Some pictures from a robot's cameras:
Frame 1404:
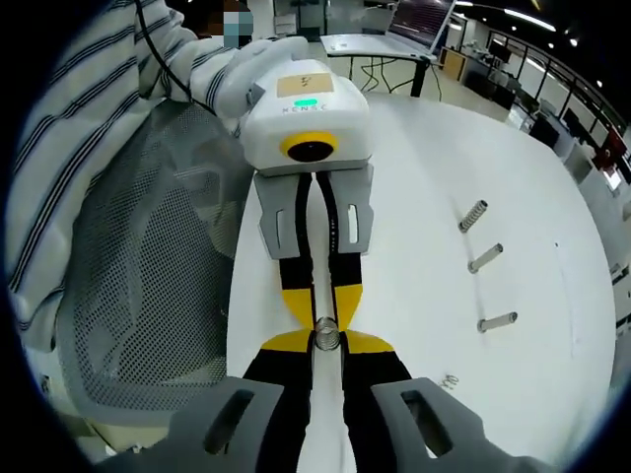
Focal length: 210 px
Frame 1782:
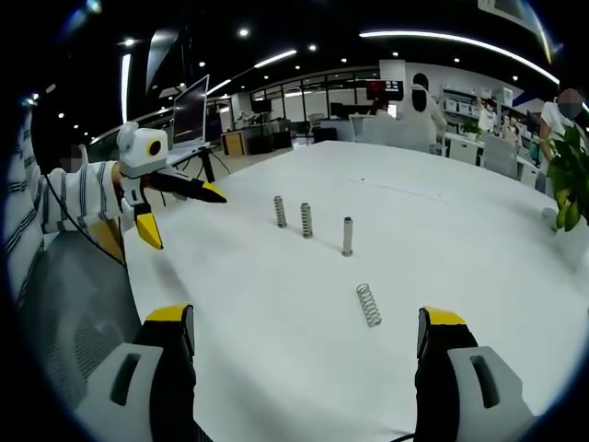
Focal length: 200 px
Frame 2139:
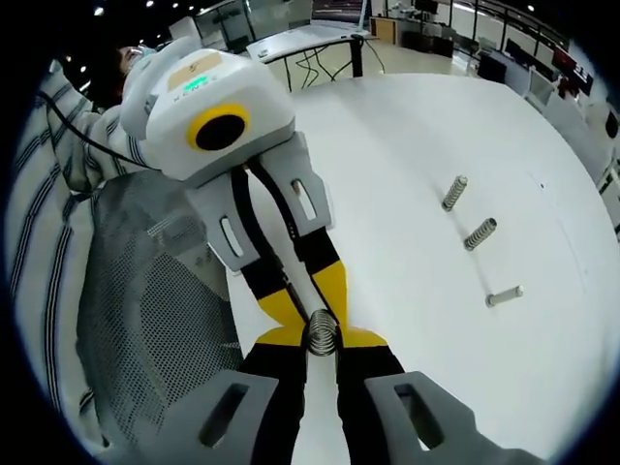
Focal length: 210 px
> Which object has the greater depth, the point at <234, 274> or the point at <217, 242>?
the point at <234, 274>
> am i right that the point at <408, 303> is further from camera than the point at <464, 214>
no
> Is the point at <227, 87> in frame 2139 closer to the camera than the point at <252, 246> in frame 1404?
yes
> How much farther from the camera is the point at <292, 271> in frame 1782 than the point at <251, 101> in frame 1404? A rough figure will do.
18 cm
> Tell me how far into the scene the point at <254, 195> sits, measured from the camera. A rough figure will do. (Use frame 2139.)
29 cm
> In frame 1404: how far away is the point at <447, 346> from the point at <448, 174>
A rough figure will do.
27 cm
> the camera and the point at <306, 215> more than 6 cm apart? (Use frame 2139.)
yes
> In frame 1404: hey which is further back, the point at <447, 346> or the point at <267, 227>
the point at <447, 346>
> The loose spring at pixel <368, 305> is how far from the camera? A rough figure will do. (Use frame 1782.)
20 cm
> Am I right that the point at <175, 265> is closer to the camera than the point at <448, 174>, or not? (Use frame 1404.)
yes
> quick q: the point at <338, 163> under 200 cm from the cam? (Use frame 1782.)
yes
